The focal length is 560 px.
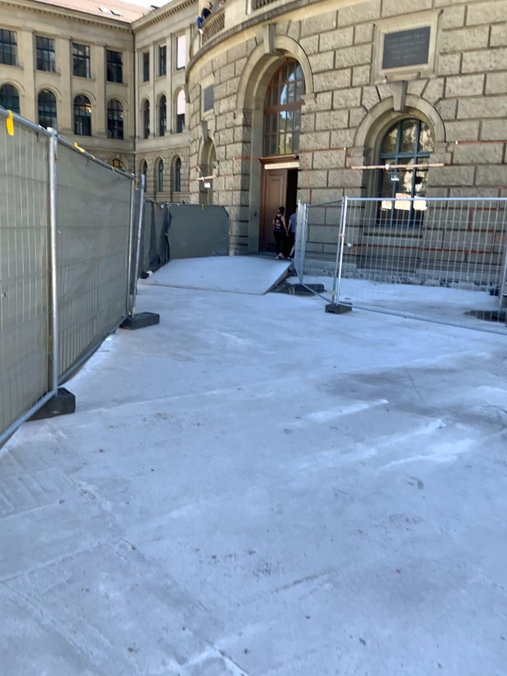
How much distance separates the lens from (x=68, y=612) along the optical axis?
2.05 meters

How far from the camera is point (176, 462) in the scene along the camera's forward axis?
11.2 ft

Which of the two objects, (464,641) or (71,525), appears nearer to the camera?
(464,641)

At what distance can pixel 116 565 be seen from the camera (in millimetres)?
2350

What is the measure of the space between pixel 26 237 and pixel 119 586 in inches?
88.1

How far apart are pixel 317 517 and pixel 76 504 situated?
1208mm

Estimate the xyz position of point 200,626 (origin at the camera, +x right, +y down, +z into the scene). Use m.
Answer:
(-0.19, 1.04, 2.03)

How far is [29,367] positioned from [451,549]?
9.11 ft

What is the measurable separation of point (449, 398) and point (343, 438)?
1473 mm

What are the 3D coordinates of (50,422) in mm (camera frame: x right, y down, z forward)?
(-1412, 598, 3900)

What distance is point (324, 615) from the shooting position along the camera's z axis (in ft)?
6.96

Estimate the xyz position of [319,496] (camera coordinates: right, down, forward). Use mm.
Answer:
(353, 873, 3072)

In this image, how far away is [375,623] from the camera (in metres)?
2.09

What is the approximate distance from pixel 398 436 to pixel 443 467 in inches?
21.5

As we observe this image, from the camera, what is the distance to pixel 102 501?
2869 mm

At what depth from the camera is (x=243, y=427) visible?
406 cm

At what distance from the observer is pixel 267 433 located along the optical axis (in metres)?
3.98

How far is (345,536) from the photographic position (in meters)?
2.68

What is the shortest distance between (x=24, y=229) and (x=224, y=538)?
2.20 meters
